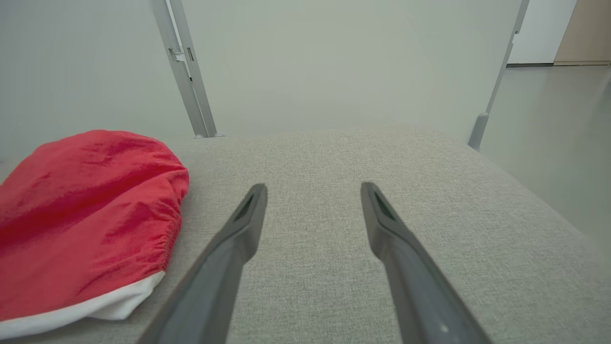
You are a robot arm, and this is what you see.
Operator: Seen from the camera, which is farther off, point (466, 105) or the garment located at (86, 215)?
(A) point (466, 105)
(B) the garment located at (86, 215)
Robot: (A)
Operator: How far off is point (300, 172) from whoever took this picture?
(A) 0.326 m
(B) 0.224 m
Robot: (A)
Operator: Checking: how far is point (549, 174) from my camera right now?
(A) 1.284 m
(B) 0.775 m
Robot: (A)
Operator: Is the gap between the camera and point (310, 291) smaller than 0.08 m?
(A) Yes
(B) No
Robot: (B)
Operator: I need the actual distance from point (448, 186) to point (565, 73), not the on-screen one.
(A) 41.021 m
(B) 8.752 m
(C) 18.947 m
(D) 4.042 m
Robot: (D)
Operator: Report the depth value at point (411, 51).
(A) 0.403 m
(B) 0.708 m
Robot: (B)
